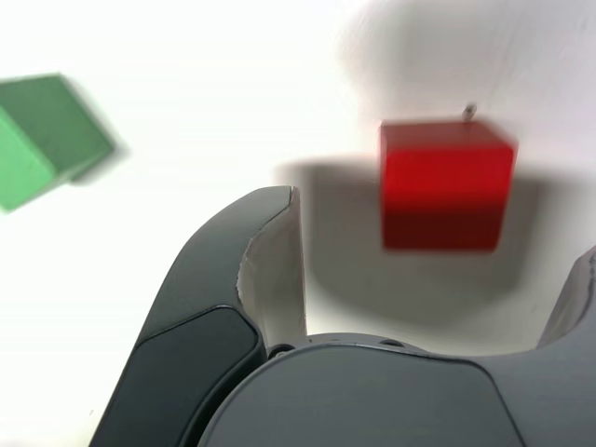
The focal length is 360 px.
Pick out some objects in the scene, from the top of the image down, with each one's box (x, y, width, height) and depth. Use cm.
green cube: [0, 75, 113, 135], 14.8 cm
red cube: [381, 121, 135, 130], 12.0 cm

